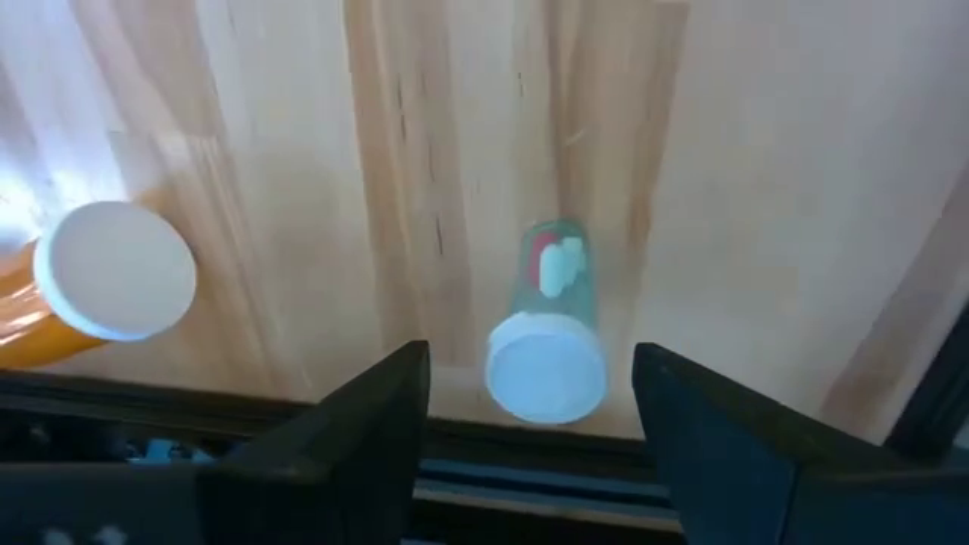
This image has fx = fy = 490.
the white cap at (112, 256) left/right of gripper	left
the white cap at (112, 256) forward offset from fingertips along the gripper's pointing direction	5.3 centimetres
